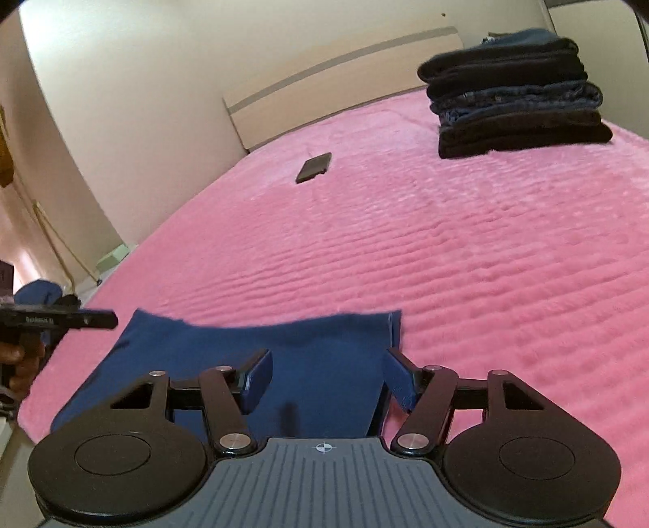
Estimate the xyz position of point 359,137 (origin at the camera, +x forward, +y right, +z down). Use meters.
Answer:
(0.764, 0.108, -0.378)

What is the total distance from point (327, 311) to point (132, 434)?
0.650 ft

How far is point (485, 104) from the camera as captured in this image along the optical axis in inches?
13.42

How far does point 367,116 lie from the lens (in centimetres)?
102.9

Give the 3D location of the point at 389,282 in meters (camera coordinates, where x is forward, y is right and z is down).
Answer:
(0.237, 0.055, 0.007)

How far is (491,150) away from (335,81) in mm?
1592

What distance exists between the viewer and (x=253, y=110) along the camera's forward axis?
5.377 feet

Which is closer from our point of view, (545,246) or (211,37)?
(545,246)

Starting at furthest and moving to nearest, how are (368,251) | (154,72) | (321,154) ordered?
(154,72) > (321,154) > (368,251)

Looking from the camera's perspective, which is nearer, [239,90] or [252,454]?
[252,454]

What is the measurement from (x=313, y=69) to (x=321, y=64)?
0.061 metres

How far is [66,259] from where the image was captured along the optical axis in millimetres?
913

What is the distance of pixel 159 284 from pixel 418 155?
51.4 cm

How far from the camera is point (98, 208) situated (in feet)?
2.797

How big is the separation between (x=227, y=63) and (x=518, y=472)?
6.689 feet

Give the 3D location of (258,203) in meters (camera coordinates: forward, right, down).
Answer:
(0.618, -0.135, -0.151)

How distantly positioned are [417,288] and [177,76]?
1636 millimetres

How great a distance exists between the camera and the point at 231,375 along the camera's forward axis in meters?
0.090

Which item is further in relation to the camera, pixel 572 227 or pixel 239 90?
pixel 239 90

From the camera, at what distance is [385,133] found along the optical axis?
0.696 m

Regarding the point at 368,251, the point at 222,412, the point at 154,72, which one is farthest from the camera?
the point at 154,72

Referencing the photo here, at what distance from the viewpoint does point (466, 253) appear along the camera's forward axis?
225mm

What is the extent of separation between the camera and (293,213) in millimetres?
472
